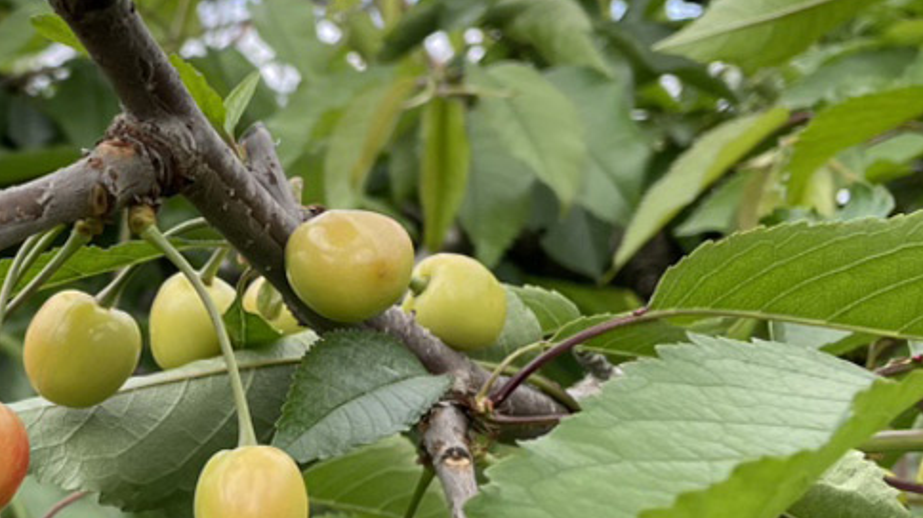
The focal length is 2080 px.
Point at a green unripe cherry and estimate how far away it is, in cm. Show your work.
Location: (349, 263)
Edge pixels: (285, 265), (410, 261)
Size in the image = √((410 - 285)² + (265 - 261)²) = 125 px
Physical size ≈ 1.8 cm
Distance from the camera = focal length · physical size / size in the image = 2080 · 1.8 / 125 = 30.0 cm
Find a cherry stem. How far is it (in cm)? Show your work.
Location: (216, 326)
Edge pixels: (151, 223), (256, 442)
Size in the image = √((256 - 151)² + (442 - 223)²) = 243 px
Physical size ≈ 3.4 cm
Distance from the camera = focal length · physical size / size in the image = 2080 · 3.4 / 243 = 29.1 cm
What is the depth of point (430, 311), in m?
0.338
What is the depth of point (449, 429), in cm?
30.9
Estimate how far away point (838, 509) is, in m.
0.301
